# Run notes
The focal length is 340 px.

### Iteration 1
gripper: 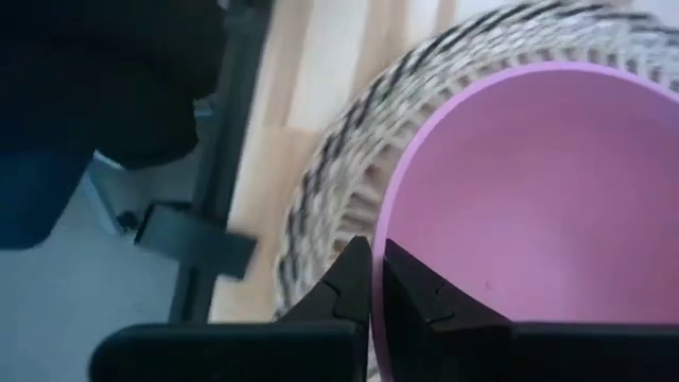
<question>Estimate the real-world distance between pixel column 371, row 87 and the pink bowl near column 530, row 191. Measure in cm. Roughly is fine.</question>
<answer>10 cm</answer>
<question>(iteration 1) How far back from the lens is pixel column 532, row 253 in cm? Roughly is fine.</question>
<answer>14 cm</answer>
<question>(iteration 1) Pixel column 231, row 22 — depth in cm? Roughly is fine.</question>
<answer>19 cm</answer>

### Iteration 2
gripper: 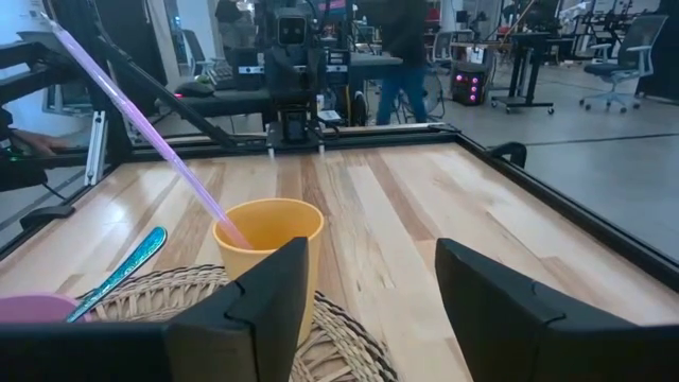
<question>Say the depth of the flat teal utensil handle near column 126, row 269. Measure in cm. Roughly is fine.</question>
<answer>23 cm</answer>
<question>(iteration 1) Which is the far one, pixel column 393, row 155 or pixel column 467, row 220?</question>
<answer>pixel column 393, row 155</answer>
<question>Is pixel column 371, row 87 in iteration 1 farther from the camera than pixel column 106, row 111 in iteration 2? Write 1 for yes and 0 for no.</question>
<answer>0</answer>
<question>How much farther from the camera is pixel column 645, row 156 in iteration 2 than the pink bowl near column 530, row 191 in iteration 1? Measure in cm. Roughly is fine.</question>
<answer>313 cm</answer>
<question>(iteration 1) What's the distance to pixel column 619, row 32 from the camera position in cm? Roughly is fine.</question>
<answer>22 cm</answer>
